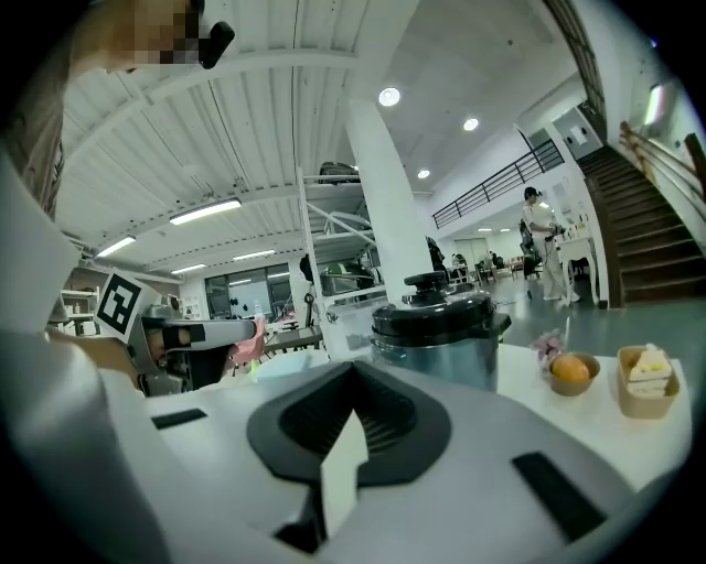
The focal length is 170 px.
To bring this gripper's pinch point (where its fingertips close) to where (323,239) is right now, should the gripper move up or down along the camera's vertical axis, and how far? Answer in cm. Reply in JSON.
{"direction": "up", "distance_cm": 32.3}

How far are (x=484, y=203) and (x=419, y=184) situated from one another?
303.7cm

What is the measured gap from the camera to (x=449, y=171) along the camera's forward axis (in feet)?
18.086

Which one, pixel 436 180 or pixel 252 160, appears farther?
pixel 436 180

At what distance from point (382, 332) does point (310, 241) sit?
0.894m

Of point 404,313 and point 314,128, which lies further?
point 314,128

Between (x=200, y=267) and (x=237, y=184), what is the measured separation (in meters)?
3.881

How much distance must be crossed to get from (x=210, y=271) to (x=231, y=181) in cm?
401.8

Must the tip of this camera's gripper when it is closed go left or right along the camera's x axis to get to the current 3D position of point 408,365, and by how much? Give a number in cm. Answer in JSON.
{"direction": "right", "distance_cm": 9.4}

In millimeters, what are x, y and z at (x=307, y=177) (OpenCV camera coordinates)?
(-336, -738, 1095)

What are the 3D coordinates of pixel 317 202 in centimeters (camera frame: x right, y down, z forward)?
(-31.8, -67.7, 139.1)

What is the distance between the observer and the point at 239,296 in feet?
15.766

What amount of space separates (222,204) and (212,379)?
103.12 inches

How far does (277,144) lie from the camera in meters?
1.586

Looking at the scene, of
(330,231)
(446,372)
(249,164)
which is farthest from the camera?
(249,164)

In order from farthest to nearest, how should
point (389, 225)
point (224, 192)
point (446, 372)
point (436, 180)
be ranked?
point (436, 180) → point (224, 192) → point (389, 225) → point (446, 372)

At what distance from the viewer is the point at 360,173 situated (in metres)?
1.144

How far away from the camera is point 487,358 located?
0.204 meters

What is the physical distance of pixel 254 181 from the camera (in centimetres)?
208.5

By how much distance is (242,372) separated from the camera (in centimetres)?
231.7

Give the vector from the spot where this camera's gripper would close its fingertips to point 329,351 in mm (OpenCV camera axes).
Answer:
(-145, 427, 909)

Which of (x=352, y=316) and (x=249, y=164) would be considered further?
(x=249, y=164)

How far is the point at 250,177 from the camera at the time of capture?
199.5cm

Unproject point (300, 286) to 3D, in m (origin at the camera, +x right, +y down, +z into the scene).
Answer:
(-1.700, 0.295, 5.265)

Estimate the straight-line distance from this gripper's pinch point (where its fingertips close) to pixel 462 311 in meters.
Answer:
0.200

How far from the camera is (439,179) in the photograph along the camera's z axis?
6.094 meters

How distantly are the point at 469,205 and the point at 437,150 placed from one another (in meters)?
2.456
